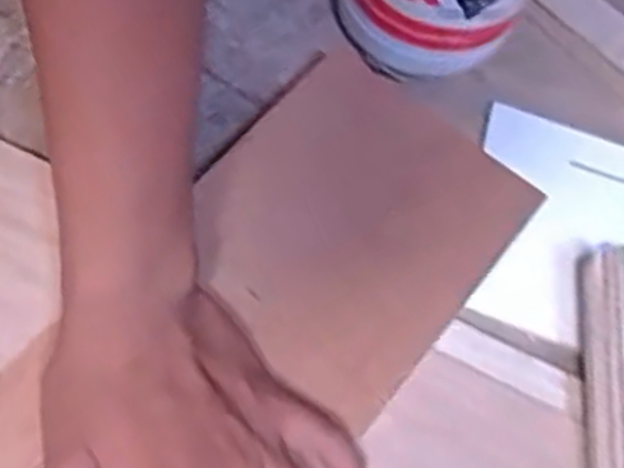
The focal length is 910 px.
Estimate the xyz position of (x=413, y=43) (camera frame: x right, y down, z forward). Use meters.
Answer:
(0.052, -0.102, 0.492)

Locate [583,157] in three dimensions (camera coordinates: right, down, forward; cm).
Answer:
(13.8, -4.2, 50.7)

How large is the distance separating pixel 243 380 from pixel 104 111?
0.131 meters

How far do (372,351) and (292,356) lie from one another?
3.7cm

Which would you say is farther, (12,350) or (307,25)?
(307,25)

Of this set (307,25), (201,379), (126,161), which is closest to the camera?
(126,161)

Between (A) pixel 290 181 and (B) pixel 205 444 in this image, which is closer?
(B) pixel 205 444

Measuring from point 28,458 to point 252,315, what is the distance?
0.383 feet

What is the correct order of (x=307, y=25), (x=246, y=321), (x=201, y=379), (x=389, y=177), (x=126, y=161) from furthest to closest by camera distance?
(x=307, y=25)
(x=389, y=177)
(x=246, y=321)
(x=201, y=379)
(x=126, y=161)

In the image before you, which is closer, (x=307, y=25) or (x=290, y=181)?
(x=290, y=181)

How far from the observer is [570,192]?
50.0cm

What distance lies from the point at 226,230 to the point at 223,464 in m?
0.117

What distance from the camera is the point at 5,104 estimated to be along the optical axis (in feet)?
1.545

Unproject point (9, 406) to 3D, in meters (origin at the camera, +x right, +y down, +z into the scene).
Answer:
(-0.132, 0.076, 0.388)

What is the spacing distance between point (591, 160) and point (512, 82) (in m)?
0.060

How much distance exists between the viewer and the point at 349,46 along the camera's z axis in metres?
0.525

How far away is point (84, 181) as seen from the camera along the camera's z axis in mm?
331

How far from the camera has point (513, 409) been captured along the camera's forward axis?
1.431ft

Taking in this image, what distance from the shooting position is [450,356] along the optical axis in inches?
17.49

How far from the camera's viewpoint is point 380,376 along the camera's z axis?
42.7 centimetres

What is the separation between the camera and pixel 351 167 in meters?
0.462

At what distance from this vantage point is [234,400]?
0.376m

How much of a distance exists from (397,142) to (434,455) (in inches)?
5.92
